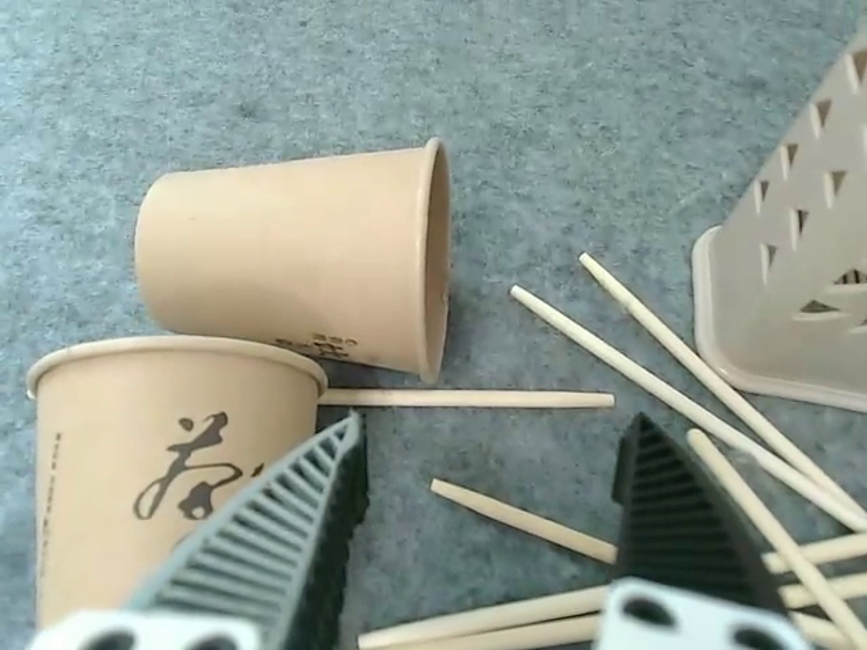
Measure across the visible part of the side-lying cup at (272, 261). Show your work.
Actual span ~ 9.1 cm
Edges: (134, 261), (450, 261)
Span in the image = 450 - 134 = 316 px
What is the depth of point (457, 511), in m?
0.180
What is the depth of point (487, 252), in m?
0.218
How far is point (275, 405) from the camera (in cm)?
13.8
